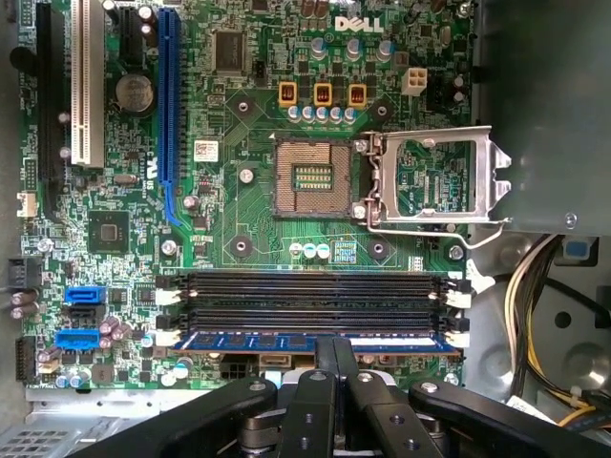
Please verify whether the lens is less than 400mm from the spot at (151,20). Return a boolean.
true
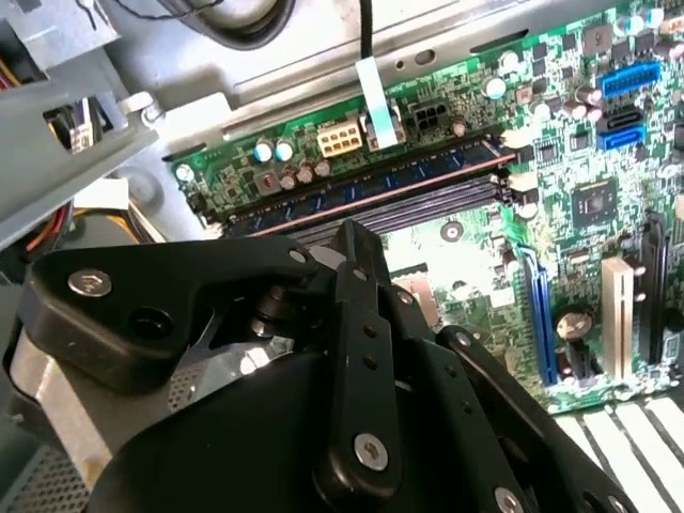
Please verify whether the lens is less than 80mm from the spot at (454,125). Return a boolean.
false
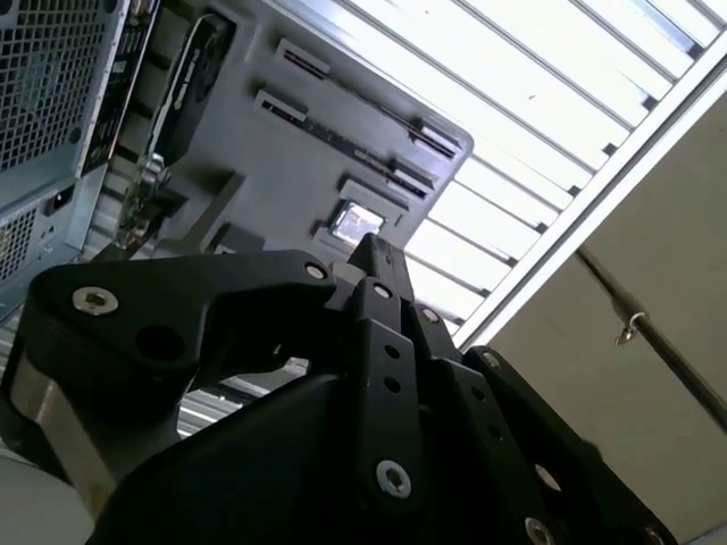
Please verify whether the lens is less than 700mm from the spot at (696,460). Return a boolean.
false
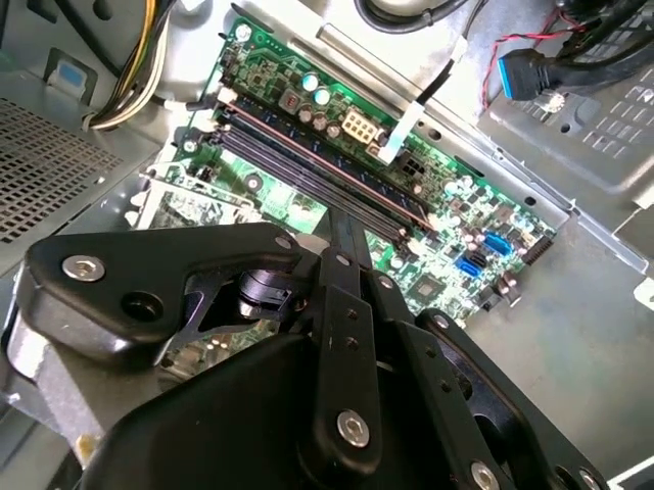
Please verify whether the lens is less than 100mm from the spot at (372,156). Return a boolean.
false
